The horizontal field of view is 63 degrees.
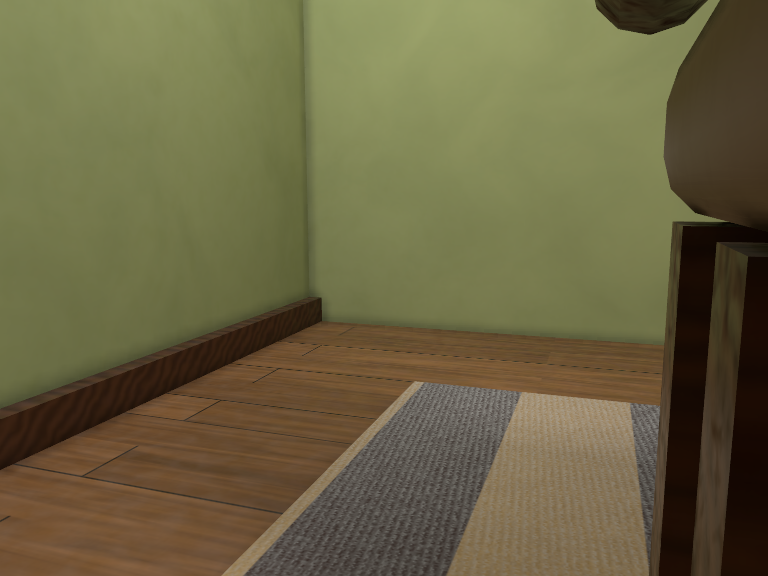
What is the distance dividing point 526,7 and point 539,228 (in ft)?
2.272

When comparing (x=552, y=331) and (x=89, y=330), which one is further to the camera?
(x=552, y=331)

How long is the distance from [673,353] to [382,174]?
1822 mm

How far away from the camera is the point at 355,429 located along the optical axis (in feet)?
4.226

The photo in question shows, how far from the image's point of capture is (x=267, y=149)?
2.021 meters

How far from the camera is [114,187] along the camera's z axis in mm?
1399

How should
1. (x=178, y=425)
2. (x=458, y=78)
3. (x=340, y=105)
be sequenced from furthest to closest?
(x=340, y=105), (x=458, y=78), (x=178, y=425)

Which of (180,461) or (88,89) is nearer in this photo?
(180,461)

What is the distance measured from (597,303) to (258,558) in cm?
152.6

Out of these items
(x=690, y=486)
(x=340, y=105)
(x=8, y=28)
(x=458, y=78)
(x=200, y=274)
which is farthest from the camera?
(x=340, y=105)

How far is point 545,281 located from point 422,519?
1327mm

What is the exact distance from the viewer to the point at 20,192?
1174mm

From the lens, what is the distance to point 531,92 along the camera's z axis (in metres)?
1.997

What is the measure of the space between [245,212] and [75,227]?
65.9cm

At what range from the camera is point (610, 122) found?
193.4cm

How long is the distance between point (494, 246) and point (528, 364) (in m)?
0.495

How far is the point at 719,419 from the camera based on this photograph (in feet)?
0.888

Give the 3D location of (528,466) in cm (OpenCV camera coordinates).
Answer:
(24.2, 29.8, 104.9)

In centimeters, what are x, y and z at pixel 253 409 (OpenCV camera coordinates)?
(-29.3, 27.3, 140.8)

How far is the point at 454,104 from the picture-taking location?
2082mm

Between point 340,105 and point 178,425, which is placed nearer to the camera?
point 178,425

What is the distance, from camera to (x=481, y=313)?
2.156 meters

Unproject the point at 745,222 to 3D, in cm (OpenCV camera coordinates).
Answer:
(17.3, -3.1, 29.9)
